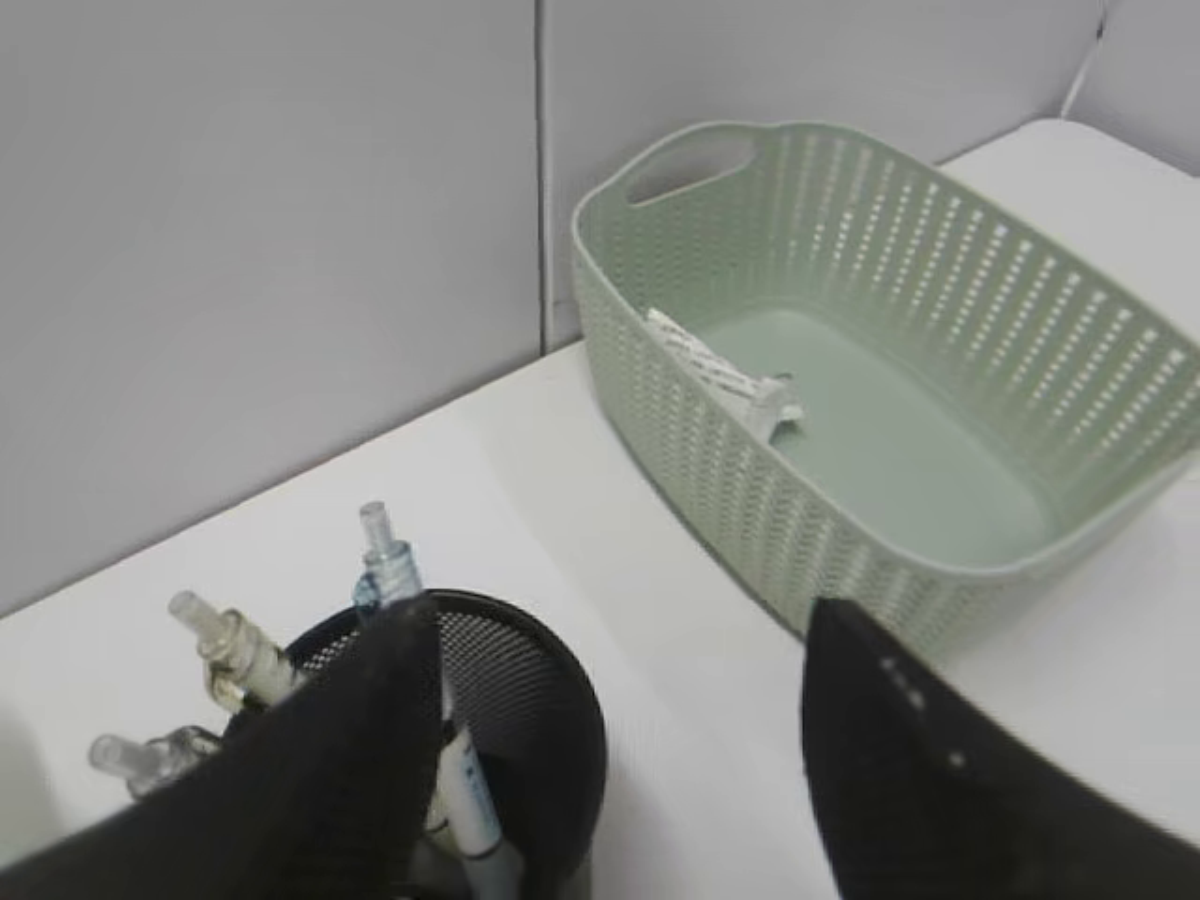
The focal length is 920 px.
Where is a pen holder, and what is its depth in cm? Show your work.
Position in the image: (522, 689)
Endpoints: (490, 599), (582, 863)
Apparent span = sqrt((582 - 490)^2 + (863 - 599)^2) = 280 px
Physical span: about 6.5 cm
Depth = focal length * physical span / apparent span = 920 * 6.5 / 280 = 21.4 cm
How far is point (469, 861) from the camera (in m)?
0.228
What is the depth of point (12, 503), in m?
0.299
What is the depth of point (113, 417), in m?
0.304
